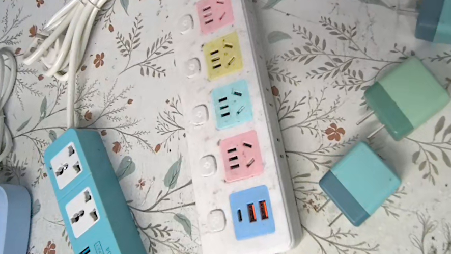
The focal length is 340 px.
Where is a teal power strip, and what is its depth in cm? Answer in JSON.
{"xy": [103, 234], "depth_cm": 31.2}
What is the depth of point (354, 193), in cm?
24.5
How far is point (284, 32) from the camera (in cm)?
31.6
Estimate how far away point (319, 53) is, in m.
0.300
